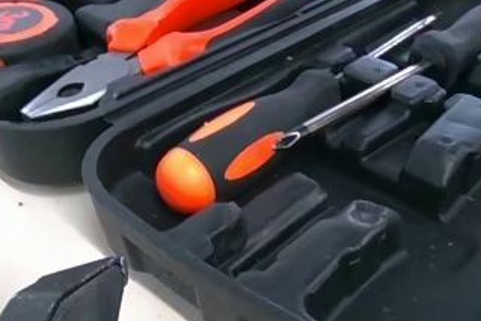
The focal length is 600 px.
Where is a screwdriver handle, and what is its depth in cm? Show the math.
Position in the image: (228, 152)
Edge pixels: (228, 110), (271, 166)
Size in the image = √((271 - 228)² + (166 - 110)²) = 71 px
Actual size ≈ 2.4 cm
Distance = focal length × actual size / size in the image = 600 × 2.4 / 71 = 20.3 cm
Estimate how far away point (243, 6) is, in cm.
29.1
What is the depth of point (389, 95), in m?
0.228
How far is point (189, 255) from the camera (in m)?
0.157
